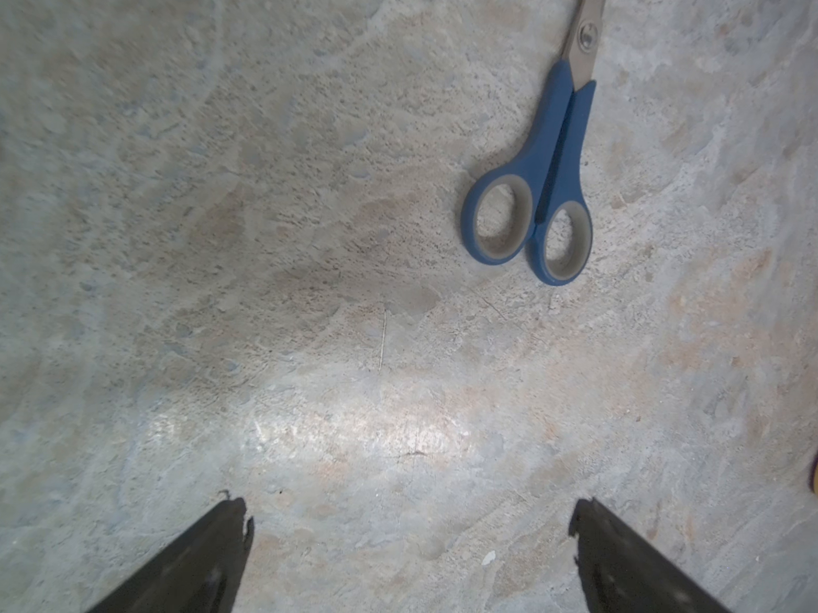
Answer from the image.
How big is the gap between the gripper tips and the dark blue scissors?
12.3 centimetres.
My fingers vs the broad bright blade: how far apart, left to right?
Right by 6.7 centimetres.
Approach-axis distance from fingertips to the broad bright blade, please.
10.7 centimetres.
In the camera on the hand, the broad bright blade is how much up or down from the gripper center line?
Up by 11.7 centimetres.
